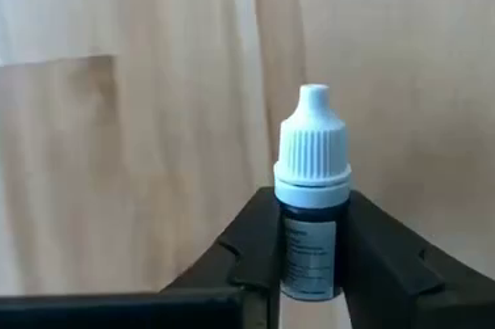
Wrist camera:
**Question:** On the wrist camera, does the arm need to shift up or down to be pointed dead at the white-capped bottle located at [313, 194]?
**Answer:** up

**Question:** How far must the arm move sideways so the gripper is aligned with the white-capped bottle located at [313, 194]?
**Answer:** left: 0.003 m

